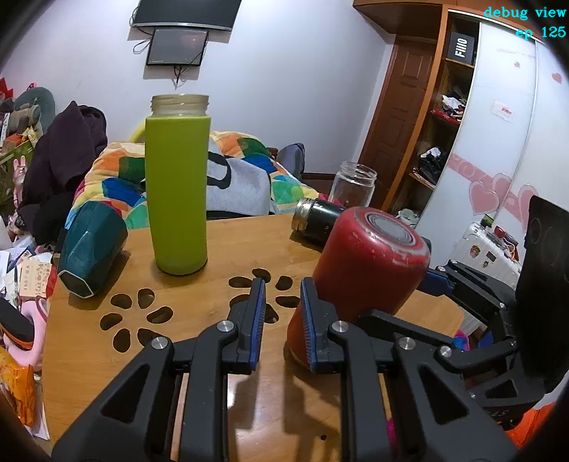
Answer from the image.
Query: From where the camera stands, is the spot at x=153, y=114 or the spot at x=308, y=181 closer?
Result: The spot at x=153, y=114
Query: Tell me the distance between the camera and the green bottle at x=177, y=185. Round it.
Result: 17cm
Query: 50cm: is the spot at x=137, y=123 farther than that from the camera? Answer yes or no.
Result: Yes
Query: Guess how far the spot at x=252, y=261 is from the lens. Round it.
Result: 27cm
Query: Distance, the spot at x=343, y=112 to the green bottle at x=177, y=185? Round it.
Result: 233cm
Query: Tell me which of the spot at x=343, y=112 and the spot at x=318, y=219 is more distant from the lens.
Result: The spot at x=343, y=112
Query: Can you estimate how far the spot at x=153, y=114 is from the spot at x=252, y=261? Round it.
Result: 20cm
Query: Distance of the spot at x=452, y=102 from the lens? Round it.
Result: 104cm
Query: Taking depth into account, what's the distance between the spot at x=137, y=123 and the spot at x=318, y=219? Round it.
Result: 164cm
